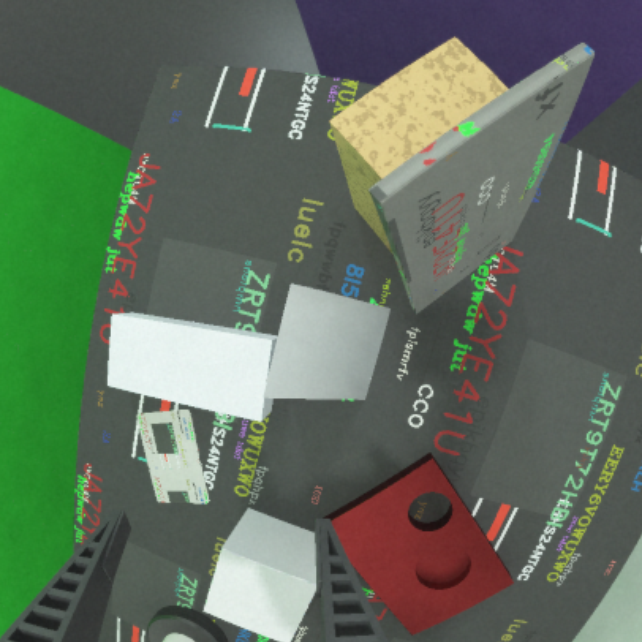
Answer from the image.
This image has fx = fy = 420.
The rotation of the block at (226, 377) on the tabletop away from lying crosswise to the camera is 9 degrees.
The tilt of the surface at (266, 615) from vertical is 90 degrees.
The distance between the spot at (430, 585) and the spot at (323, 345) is 226 millimeters.
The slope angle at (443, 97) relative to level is 0 degrees.
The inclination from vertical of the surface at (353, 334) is 41 degrees.
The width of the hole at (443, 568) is 47 millimeters.
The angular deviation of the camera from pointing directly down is 8 degrees.
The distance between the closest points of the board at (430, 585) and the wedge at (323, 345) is 63 millimeters.
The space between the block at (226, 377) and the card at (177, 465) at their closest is 14 millimeters.
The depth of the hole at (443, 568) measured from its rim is 9 millimeters.
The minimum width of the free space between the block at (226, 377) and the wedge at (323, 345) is 9 millimeters.
